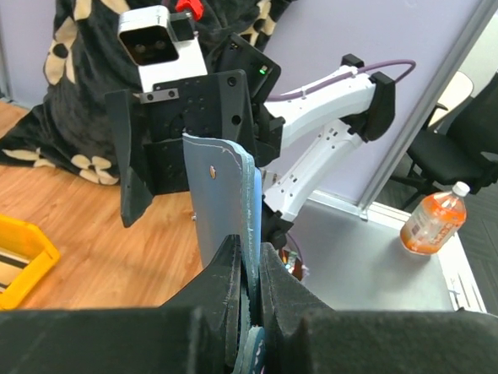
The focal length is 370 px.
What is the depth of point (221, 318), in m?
0.073
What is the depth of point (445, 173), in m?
2.200
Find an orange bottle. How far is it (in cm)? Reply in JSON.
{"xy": [438, 217], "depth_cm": 83.6}
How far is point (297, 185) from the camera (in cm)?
63.9
